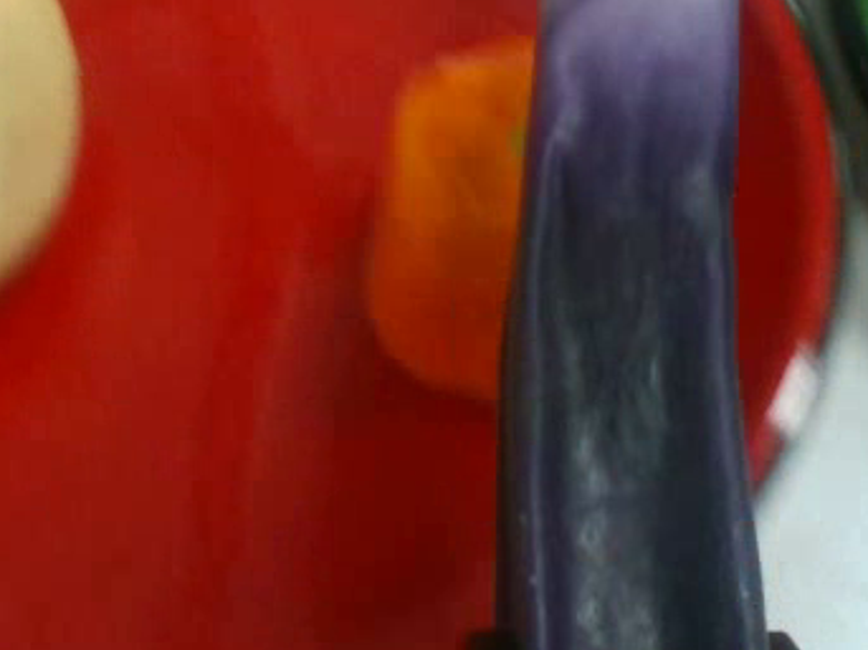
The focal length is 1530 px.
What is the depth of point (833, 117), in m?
0.281
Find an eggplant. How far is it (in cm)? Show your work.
Pixel: (631, 580)
Opposite edges: (505, 398), (738, 388)
Span in pixels = √((738 - 505)² + (398 - 388)²) = 233 px
Actual span ≈ 2.7 cm
Depth = focal length · actual span / span in pixels = 1530 · 2.7 / 233 = 17.7 cm
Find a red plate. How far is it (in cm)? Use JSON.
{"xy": [135, 539], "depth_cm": 30.5}
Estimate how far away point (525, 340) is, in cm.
18.2
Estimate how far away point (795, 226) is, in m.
0.278
